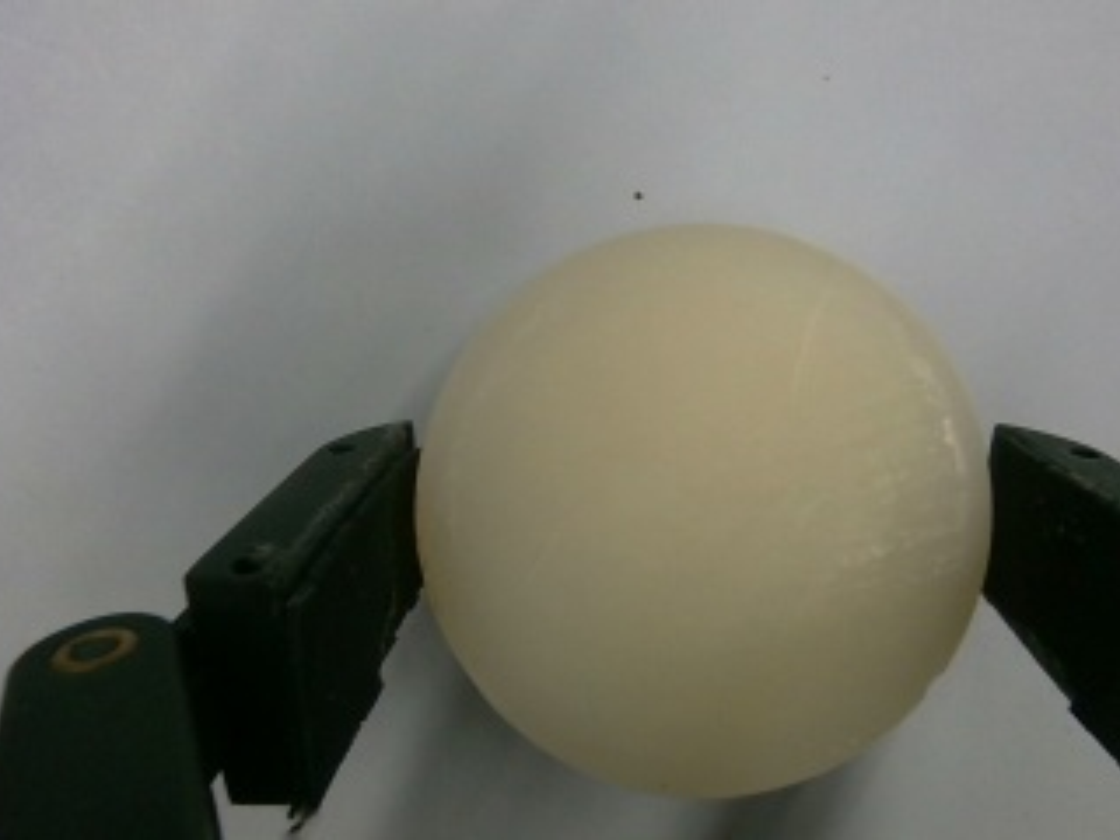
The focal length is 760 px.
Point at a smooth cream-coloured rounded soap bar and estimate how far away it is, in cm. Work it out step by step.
Pixel: (701, 484)
Opposite edges: (503, 713), (904, 312)
Size in pixels = √((904 − 503)² + (713 − 312)²) = 567 px
Physical size ≈ 5.9 cm
Depth = focal length × physical size / size in pixels = 760 × 5.9 / 567 = 7.9 cm
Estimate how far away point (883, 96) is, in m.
0.12
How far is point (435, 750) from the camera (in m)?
0.12
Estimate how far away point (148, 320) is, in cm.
11.9
